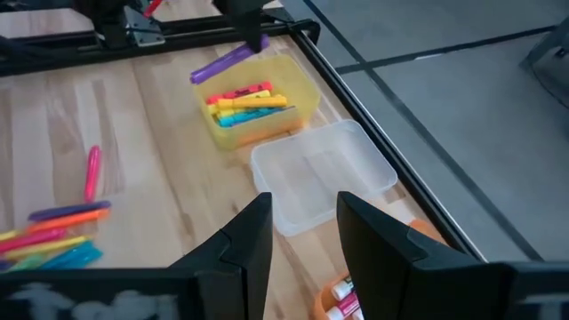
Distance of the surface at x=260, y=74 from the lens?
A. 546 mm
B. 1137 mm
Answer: A. 546 mm
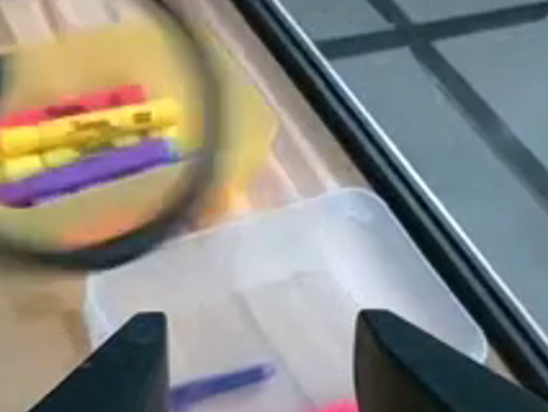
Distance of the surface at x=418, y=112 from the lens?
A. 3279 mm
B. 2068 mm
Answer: B. 2068 mm
